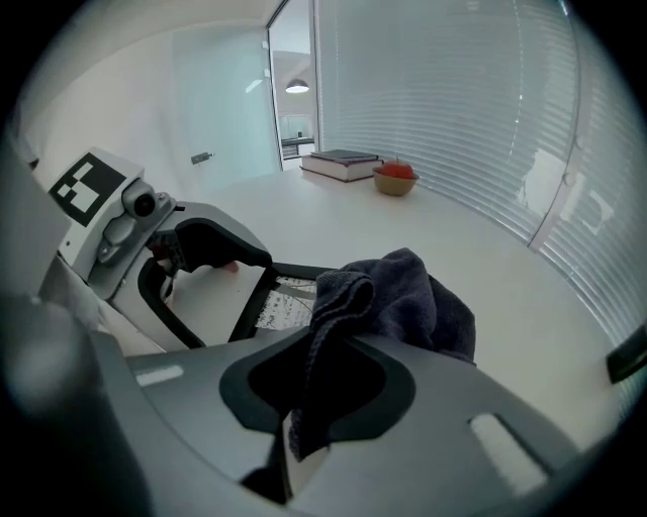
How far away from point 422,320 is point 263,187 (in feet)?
1.596

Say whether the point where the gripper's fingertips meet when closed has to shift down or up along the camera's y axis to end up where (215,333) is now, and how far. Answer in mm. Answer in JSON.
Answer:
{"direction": "down", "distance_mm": 24}

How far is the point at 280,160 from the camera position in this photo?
161.4 centimetres

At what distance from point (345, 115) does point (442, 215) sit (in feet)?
2.243

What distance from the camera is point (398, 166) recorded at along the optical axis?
0.293 metres

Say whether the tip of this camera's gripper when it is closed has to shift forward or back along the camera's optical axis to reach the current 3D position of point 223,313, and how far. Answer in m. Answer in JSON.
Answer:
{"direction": "forward", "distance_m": 0.028}

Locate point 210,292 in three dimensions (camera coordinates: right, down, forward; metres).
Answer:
(-0.134, 0.046, 0.153)

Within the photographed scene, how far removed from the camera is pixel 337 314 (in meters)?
0.094

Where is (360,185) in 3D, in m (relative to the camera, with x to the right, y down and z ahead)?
(0.101, -0.189, 0.400)

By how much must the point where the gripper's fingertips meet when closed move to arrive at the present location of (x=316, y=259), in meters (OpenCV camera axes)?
(-0.002, -0.046, 0.083)

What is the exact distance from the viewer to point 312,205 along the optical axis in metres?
0.306

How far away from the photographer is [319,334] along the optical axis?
0.086 meters

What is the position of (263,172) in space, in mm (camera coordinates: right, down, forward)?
(-698, -929, 1569)

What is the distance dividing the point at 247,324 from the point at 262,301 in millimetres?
25

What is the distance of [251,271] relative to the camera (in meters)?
0.178

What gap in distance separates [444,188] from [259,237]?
1.747 feet

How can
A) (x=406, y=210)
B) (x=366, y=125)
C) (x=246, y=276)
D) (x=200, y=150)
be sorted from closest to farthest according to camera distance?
(x=246, y=276) < (x=406, y=210) < (x=366, y=125) < (x=200, y=150)

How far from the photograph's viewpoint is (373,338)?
0.082m

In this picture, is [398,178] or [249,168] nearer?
[398,178]

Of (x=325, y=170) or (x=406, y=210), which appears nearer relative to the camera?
(x=406, y=210)

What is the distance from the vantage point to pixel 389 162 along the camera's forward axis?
30.9 centimetres

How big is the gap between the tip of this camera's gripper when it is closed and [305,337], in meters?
0.022

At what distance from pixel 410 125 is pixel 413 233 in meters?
0.449

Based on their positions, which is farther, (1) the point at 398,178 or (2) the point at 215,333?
(1) the point at 398,178

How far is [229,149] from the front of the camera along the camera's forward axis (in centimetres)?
124.8

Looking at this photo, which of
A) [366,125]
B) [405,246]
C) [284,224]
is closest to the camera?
[405,246]

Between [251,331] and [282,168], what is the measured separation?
1.968 metres
